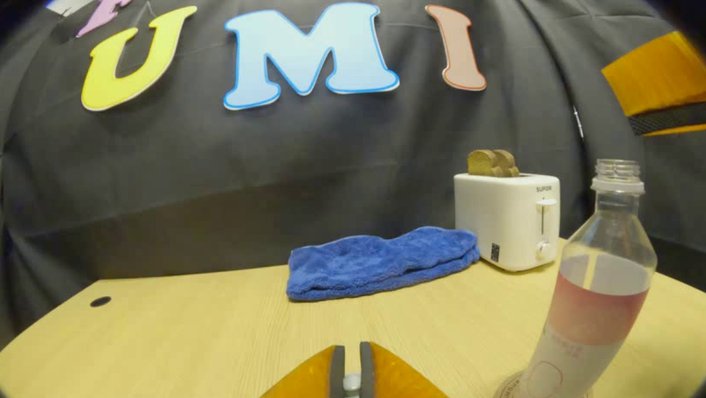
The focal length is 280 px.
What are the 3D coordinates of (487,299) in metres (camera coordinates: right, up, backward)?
(0.207, -0.166, -0.358)

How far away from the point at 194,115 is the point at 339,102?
336mm

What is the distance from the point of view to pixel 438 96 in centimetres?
65.2

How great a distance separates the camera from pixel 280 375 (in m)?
0.232

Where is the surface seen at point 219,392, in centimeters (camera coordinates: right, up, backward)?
(-14.1, -22.3, -19.4)

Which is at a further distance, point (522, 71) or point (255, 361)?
point (522, 71)

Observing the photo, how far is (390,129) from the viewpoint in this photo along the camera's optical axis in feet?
2.050

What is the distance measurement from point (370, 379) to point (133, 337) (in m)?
0.435

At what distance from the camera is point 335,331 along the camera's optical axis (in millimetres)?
323

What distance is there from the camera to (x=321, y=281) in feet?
1.428

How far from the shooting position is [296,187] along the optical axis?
1.952 feet

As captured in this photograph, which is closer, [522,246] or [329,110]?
[522,246]

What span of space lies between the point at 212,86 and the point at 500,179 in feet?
2.140

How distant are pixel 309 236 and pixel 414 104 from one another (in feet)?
1.436

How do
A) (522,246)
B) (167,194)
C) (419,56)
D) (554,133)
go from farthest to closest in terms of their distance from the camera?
(554,133), (419,56), (167,194), (522,246)

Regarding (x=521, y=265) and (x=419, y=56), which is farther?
(x=419, y=56)

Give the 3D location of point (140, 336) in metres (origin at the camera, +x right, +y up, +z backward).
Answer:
(-0.340, -0.232, -0.288)

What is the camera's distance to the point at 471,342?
260 millimetres

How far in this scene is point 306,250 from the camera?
55.9 cm

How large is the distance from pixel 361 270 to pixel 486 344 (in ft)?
0.883

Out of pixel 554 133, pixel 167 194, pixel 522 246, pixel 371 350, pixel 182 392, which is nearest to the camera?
pixel 371 350

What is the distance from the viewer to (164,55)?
46.7 centimetres

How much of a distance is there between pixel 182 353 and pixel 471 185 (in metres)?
0.612
